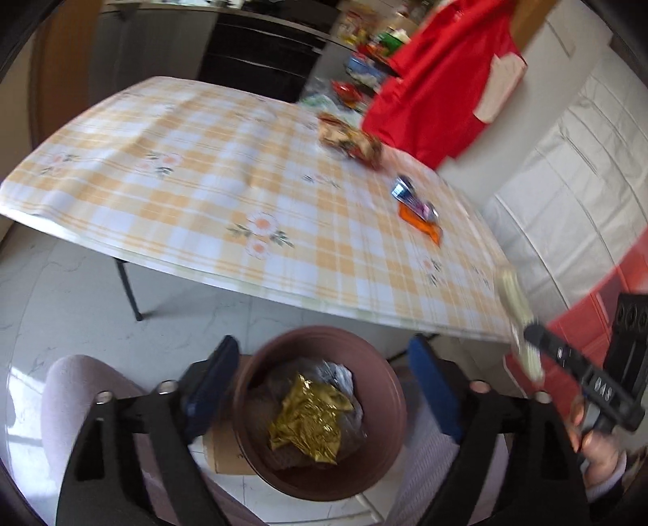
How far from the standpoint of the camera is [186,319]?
24.84 inches

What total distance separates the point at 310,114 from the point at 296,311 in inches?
24.08

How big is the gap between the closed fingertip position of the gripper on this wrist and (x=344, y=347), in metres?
0.28

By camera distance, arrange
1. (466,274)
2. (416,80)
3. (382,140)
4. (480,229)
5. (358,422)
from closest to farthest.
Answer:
(358,422), (466,274), (416,80), (480,229), (382,140)

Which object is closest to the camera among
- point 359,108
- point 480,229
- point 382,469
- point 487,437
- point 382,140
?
point 487,437

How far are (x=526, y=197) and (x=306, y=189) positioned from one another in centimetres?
90.2

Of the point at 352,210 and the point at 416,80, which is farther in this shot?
the point at 416,80

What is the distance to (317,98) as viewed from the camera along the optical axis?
1.20 meters

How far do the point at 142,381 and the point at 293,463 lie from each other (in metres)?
0.46

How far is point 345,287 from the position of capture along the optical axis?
280 millimetres

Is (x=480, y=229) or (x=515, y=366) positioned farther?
(x=515, y=366)

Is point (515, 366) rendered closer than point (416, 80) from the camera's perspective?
No

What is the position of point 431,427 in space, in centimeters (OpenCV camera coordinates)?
(18.4, 26.8, 32.9)

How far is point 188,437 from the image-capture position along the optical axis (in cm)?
6.0

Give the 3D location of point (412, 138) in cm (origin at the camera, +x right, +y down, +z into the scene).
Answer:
(28.3, -40.7, 66.8)

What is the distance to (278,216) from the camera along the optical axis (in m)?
0.30

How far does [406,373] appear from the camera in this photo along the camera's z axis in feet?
2.56

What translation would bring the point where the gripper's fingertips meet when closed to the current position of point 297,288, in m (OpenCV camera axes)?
(-0.024, -0.015, 0.121)

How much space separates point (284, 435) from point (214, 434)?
0.22 meters

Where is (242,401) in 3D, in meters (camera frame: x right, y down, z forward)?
(-0.094, 0.156, 0.254)

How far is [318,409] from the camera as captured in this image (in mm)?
341

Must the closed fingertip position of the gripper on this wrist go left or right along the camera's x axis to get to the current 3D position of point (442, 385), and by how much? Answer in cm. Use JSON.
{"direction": "right", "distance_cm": 4.5}

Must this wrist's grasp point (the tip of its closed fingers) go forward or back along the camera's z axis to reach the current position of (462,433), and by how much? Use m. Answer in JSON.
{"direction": "back", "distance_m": 0.073}

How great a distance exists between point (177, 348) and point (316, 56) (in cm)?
204.2

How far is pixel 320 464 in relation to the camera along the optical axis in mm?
304

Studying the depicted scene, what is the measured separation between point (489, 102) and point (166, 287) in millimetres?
1128

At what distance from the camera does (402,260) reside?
1.183 ft
